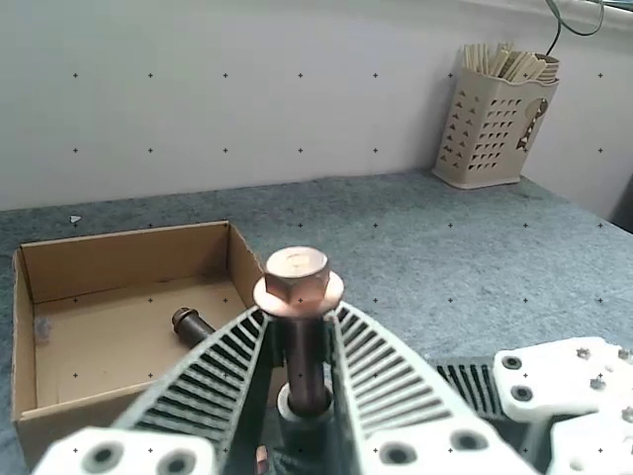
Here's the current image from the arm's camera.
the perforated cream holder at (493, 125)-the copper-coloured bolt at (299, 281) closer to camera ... copper-coloured bolt
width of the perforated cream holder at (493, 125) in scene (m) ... 0.153
